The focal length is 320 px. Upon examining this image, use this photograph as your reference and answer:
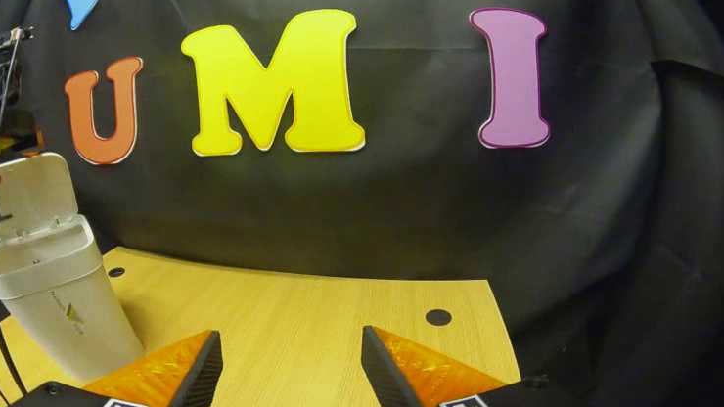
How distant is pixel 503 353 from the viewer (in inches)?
18.82

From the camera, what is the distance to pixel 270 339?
0.51 metres

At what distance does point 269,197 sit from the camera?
61.8 cm

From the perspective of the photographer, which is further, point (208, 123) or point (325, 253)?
point (325, 253)

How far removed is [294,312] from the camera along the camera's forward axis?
1.953ft

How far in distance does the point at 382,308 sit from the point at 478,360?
242 mm

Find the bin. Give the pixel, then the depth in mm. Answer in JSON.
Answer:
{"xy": [61, 295], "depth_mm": 251}

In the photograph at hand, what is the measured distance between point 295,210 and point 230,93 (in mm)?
302

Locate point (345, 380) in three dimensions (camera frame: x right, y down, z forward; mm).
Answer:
(-9, 326, 436)

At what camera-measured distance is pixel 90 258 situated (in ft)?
0.95

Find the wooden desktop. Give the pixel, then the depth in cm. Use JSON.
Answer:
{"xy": [310, 364], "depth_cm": 46.4}

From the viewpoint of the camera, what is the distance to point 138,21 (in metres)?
0.47

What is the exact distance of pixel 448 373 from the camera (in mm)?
106

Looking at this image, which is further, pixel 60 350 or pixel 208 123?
pixel 208 123

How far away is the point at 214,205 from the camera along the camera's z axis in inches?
24.97

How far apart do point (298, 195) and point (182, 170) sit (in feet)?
0.90

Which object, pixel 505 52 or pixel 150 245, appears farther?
pixel 150 245

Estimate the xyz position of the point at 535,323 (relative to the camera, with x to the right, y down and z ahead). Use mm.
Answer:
(504, 366, 712)

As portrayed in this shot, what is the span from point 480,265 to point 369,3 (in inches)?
25.66
